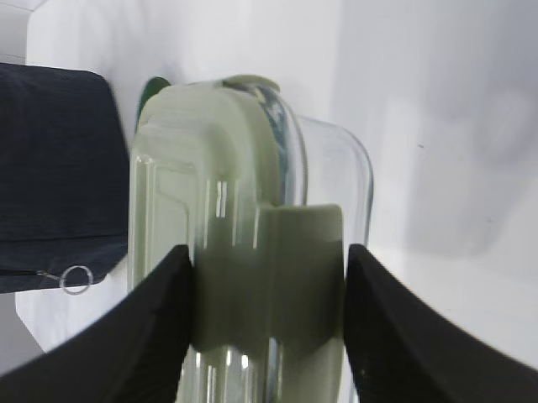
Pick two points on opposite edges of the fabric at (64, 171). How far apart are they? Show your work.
Real size ≈ 22.9 cm
Endpoints: (64, 70), (64, 269)
Size in the image = 269 - 70 = 199 px
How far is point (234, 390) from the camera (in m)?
0.109
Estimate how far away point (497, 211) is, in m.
0.192
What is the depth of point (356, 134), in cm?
24.9
